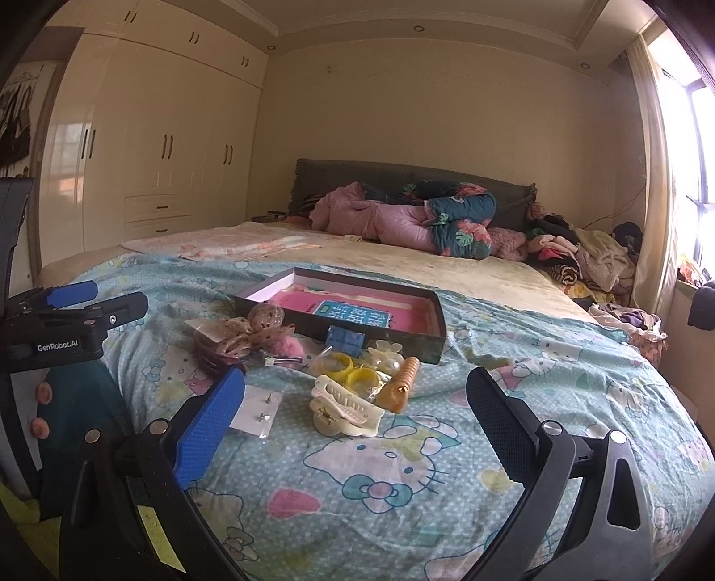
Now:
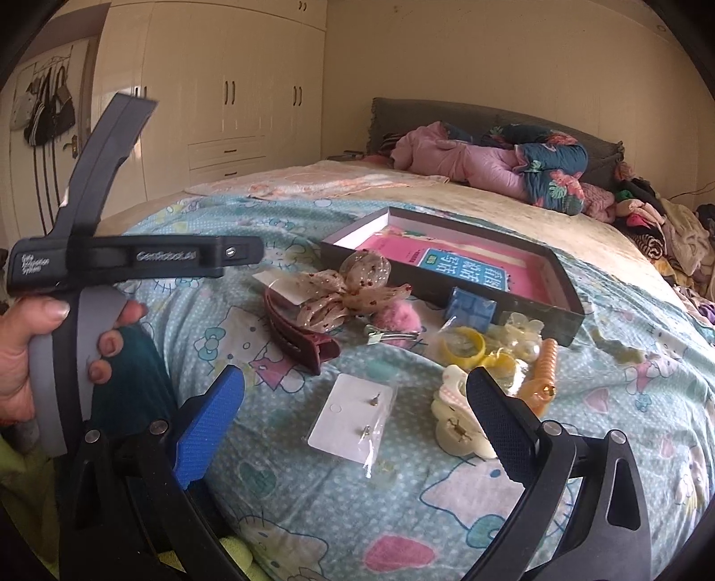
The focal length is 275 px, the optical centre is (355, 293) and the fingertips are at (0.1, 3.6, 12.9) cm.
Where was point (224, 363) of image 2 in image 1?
[165, 382]
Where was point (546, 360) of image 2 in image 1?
[405, 371]
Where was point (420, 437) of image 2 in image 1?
[302, 424]
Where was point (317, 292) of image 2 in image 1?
[231, 333]
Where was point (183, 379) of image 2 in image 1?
[135, 395]
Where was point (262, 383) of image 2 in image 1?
[193, 394]
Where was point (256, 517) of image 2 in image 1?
[192, 488]
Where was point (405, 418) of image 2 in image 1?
[292, 412]
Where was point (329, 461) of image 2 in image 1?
[239, 439]
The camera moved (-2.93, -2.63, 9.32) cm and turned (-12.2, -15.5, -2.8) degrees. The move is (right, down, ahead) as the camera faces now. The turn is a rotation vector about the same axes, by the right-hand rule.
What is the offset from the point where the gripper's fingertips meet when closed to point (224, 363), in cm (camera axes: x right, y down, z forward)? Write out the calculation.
Same point in image 1: (165, 382)
Lens distortion: too large to triangulate
Estimated depth ≈ 20.8 cm
Right of the camera ≈ -11.1 cm
Down from the camera ≈ 5.9 cm
Offset = (right, down, depth) − fingertips = (-11.1, 5.9, 20.8) − (0.1, 3.6, 12.9) = (-11.2, 2.3, 7.9) cm
Between the fingers? no
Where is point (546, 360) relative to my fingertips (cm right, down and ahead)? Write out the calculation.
Same point in image 1: (405, 371)
Lens distortion: too large to triangulate
Estimated depth ≈ 18.0 cm
Right of the camera ≈ 15.6 cm
Down from the camera ≈ 5.5 cm
Offset = (right, down, depth) − fingertips = (15.6, 5.5, 18.0) − (0.1, 3.6, 12.9) = (15.5, 1.9, 5.1) cm
Between the fingers? no
